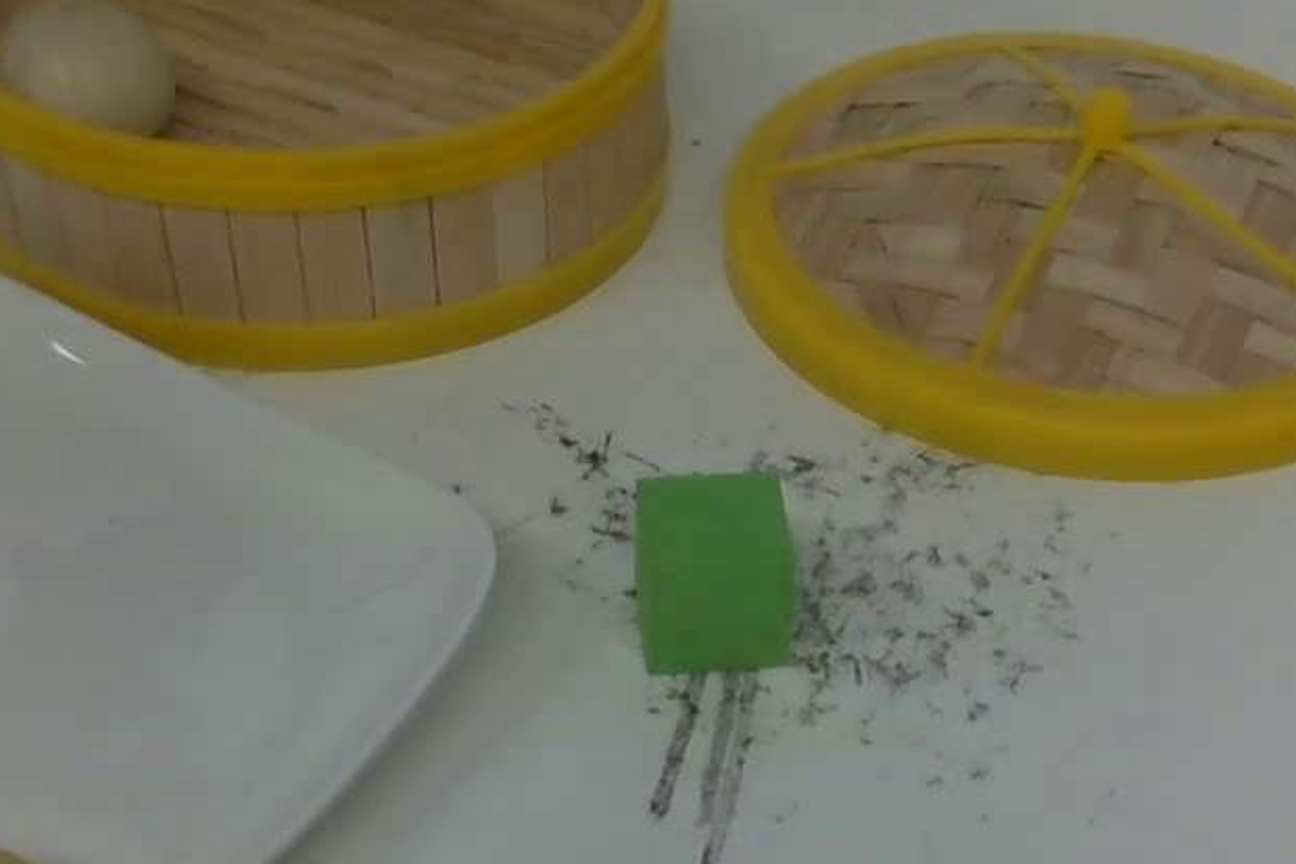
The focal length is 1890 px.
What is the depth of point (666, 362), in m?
0.55
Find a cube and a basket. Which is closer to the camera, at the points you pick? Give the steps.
Cube: pixel (712, 520), depth ≈ 44.2 cm
Basket: pixel (387, 193), depth ≈ 50.4 cm
Compare the depths: 44.2 < 50.4
Closer: cube
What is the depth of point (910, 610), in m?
0.47
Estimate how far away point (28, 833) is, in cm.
40.7
